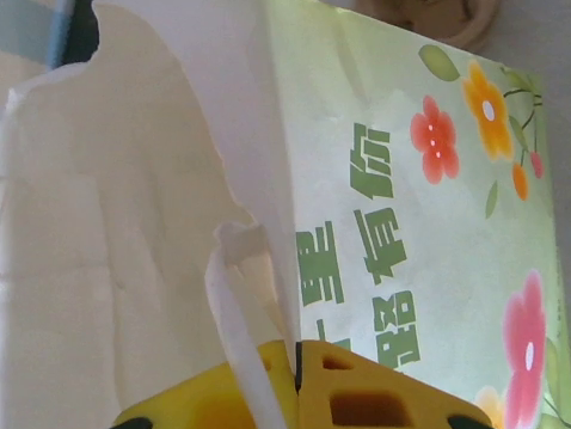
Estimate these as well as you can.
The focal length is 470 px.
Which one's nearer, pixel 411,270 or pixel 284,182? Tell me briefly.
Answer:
It looks like pixel 284,182 is nearer.
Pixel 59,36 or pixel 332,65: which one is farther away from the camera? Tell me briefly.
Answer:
pixel 59,36
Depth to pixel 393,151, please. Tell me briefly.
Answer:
The camera is 6 in from pixel 393,151.
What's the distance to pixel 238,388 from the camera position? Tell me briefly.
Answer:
It's about 3 in away.
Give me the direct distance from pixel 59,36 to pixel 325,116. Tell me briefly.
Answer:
Best guess: 29 in.
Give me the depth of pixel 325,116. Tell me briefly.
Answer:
About 5 in from the camera.
